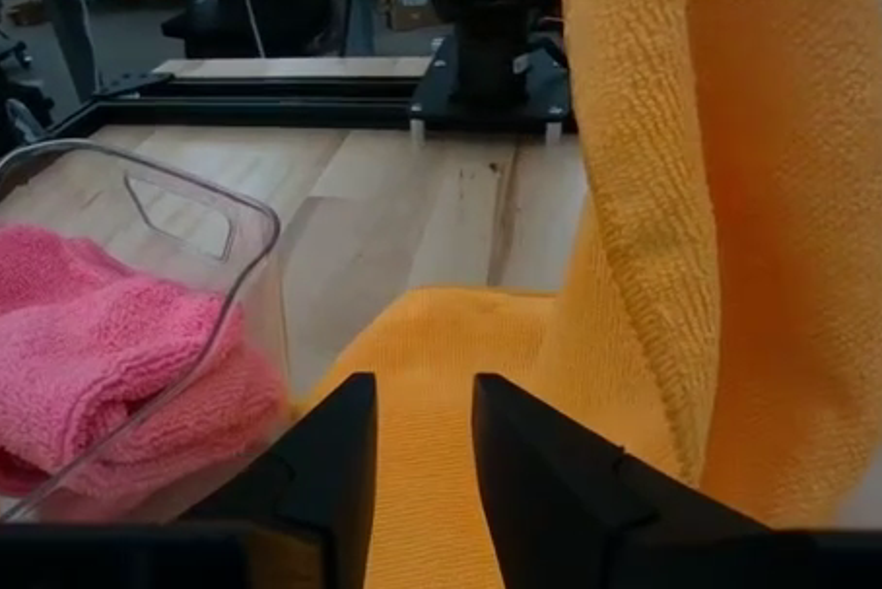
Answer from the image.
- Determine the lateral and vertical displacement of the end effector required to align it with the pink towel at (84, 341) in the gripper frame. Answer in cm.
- Left 12 centimeters, down 4 centimeters.
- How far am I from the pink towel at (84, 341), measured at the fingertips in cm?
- About 17 centimeters.
